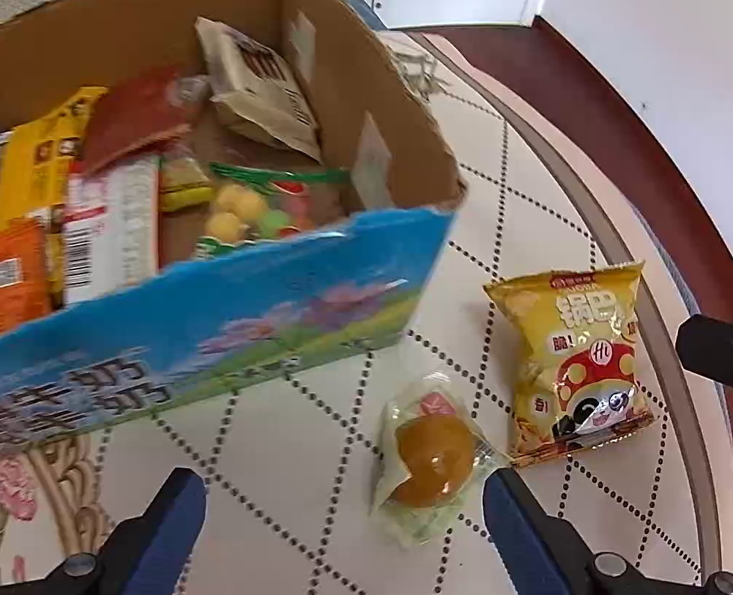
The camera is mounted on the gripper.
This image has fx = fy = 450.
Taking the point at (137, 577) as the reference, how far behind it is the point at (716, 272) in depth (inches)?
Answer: Depth difference is 51.5 inches.
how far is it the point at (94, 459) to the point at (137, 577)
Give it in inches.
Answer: Estimated: 5.9 inches.
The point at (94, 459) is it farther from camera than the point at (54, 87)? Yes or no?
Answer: No
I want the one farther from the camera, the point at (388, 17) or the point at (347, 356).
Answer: the point at (388, 17)
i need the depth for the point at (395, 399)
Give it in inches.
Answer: I'd estimate 8.1 inches.
